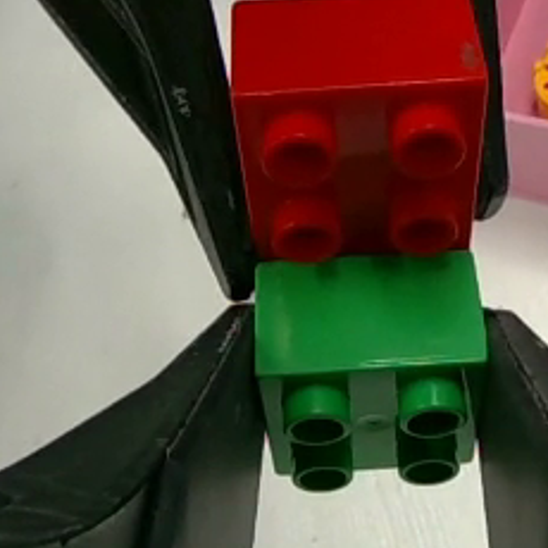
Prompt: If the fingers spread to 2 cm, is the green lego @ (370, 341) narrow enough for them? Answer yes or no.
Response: no

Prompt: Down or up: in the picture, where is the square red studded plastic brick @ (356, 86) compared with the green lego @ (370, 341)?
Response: up

